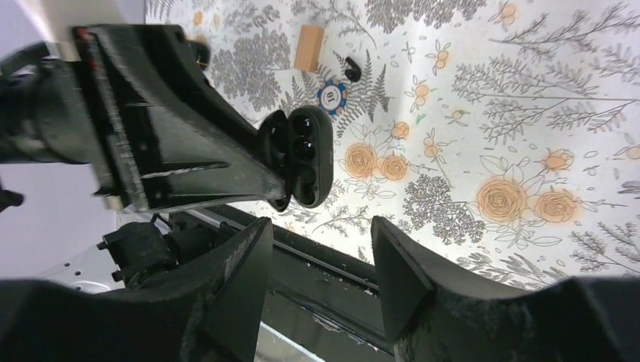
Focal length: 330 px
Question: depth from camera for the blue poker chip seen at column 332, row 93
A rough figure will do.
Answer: Close to 38 cm.

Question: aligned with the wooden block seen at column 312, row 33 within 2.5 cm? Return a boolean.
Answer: false

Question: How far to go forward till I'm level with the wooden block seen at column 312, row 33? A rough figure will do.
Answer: It's 29 cm.

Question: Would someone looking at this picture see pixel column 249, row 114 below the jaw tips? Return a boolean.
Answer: False.

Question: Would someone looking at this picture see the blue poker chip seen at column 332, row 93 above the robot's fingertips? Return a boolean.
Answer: True.

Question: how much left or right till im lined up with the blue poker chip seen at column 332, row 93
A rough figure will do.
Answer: Close to 1 cm right.

